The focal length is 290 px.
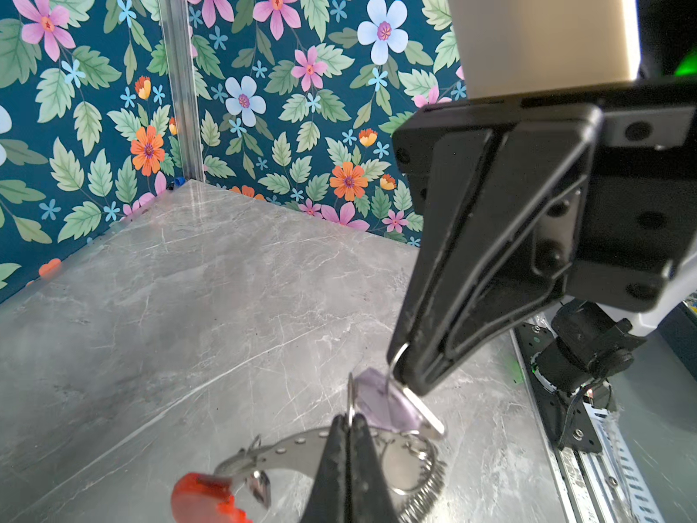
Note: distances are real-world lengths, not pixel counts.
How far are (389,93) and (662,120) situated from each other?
547 millimetres

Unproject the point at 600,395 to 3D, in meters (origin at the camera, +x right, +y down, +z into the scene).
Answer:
(0.385, 0.191, 0.440)

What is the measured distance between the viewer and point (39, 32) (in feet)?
1.19

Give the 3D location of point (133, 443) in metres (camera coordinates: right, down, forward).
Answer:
(-0.217, 0.171, 0.295)

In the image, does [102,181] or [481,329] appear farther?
[102,181]

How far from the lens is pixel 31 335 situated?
349 mm

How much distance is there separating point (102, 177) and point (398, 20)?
0.55 metres

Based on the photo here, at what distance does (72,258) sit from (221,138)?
357 mm

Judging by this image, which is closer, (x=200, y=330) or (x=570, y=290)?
(x=570, y=290)

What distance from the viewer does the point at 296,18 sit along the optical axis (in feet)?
1.70

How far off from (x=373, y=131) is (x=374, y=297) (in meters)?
0.32

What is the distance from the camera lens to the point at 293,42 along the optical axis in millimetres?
538

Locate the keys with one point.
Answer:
[385, 403]

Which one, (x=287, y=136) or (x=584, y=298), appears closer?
(x=584, y=298)

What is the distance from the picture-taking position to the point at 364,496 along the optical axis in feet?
0.21

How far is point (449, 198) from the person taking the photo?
9.3 centimetres

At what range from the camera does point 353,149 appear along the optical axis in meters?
0.63

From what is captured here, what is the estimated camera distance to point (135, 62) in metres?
0.50
